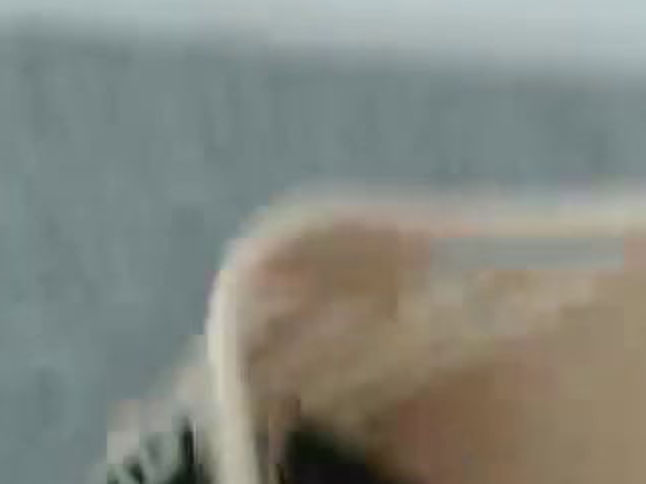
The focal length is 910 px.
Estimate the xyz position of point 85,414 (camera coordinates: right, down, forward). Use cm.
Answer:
(-6.7, 4.9, 25.3)

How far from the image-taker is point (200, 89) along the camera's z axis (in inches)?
12.96

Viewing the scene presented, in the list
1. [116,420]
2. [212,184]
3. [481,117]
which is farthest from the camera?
[481,117]

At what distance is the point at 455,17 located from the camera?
1.212 ft

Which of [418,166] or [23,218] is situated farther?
[418,166]

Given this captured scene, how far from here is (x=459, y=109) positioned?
360mm

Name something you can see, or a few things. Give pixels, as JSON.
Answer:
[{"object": "basket wall", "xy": [542, 434]}]

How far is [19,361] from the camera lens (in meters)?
0.257

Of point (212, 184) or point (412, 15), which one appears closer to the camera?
point (212, 184)

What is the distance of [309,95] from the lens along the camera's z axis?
34.3cm

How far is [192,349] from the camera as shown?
0.274 m

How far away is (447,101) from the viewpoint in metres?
0.361

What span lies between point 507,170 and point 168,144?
0.418 ft

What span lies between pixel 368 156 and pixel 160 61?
3.19 inches

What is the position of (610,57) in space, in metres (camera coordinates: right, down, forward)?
(0.121, -0.077, 0.398)

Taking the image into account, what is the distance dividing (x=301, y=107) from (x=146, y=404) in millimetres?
131

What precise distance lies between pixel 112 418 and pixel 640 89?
26.7 cm

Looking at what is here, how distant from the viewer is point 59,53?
318 millimetres
